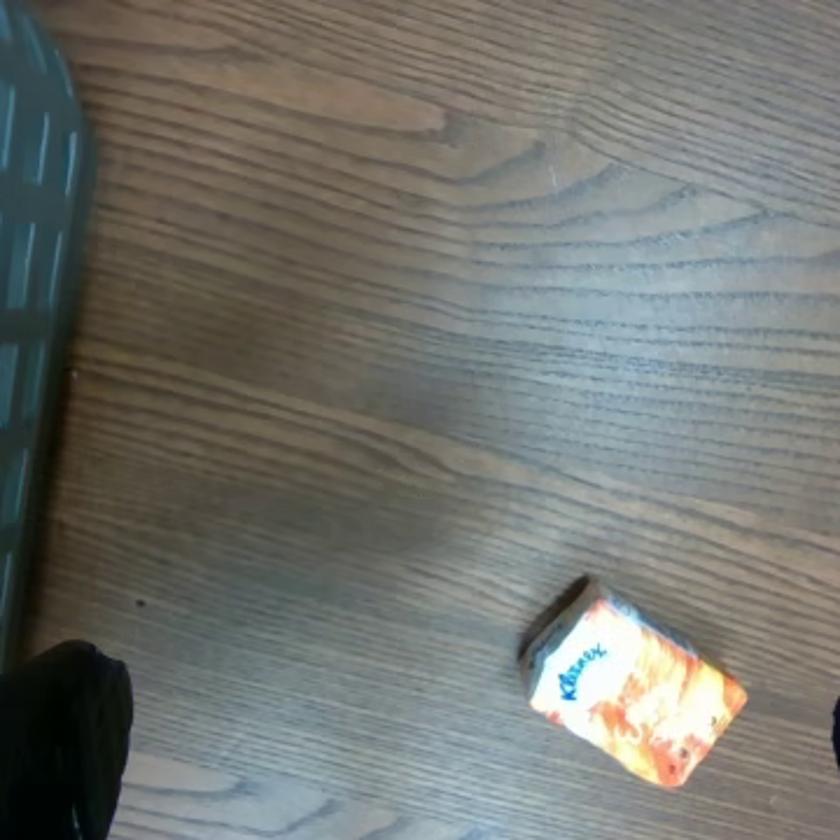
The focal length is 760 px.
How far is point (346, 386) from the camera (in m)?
0.301
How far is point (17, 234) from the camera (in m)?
0.220
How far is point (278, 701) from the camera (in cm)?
31.5
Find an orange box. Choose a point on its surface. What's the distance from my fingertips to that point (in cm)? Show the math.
Where the fingertips would meet: at (468, 691), depth ≈ 9.5 cm
Orange box: at (619, 680), depth ≈ 29.4 cm
Ahead = object depth - fingertip depth = 29.4 - 9.5 = 19.9 cm
Right of the fingertips ≈ 5.7 cm
Down from the fingertips ≈ 6.6 cm
Distance = √(ahead² + right² + down²) = √(19.9² + 5.7² + 6.6²) = 21.7 cm
